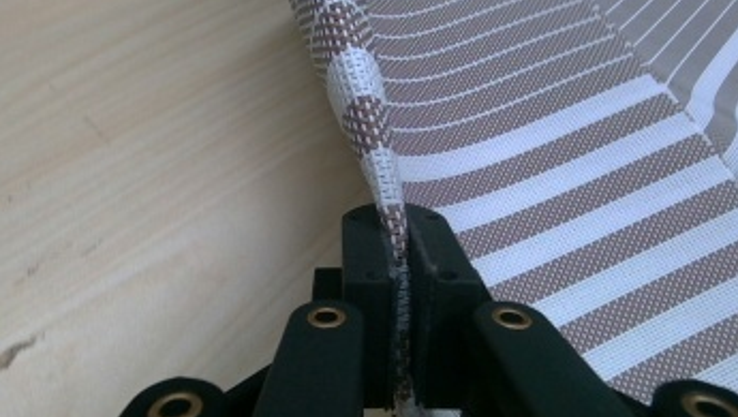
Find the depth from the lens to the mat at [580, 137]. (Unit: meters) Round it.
Somewhere near 0.20 m.
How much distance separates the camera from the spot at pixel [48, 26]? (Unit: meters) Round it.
About 0.22 m.
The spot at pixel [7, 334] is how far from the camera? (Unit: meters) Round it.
Roughly 0.15 m.
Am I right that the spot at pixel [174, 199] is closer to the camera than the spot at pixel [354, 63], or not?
Nope.
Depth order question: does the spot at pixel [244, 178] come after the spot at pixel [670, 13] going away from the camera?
Nope.
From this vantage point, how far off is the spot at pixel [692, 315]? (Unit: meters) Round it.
It's 0.17 m away.
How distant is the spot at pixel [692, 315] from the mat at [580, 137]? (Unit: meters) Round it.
That's roughly 0.08 m.
